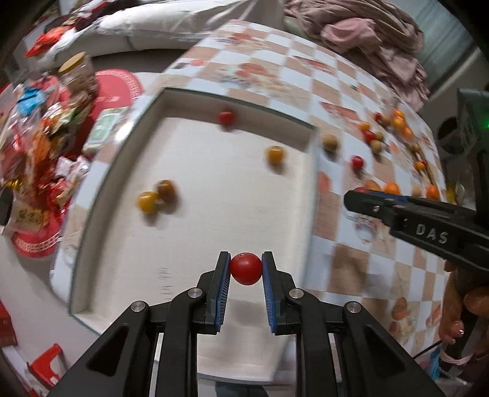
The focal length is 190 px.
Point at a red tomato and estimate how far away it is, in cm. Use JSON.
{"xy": [245, 266], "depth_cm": 10.9}
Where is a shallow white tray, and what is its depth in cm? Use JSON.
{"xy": [237, 205], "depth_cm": 19.7}
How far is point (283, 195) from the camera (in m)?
0.211
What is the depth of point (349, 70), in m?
0.364
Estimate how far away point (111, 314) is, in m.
0.137
